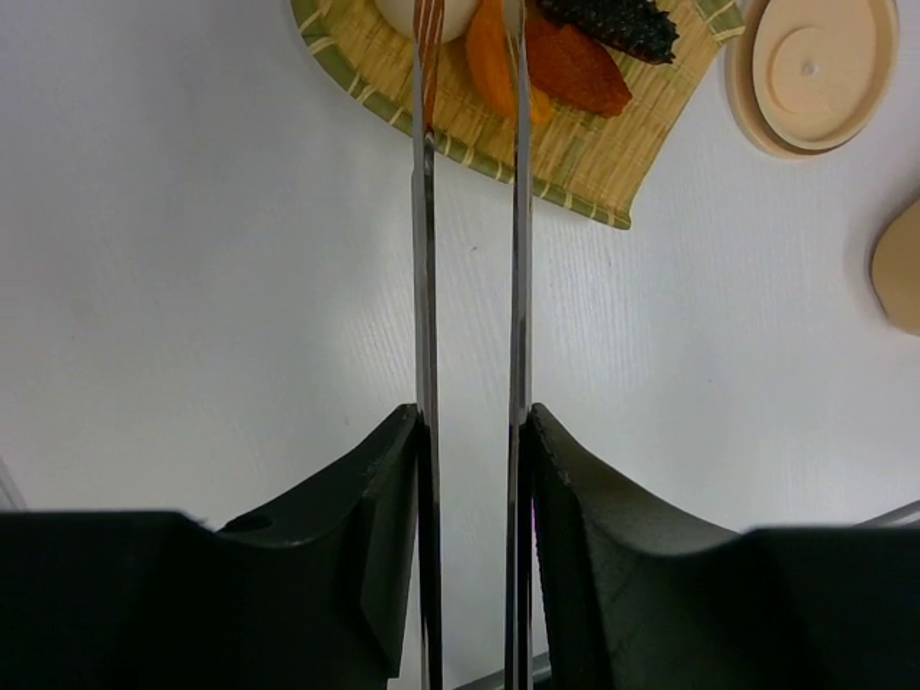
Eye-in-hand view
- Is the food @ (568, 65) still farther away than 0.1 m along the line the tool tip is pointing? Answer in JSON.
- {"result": true}
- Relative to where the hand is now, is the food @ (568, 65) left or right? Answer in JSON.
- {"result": "right"}
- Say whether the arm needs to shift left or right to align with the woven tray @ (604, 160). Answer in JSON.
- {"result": "right"}
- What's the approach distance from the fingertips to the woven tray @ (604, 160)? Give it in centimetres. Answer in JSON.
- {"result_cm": 19.0}
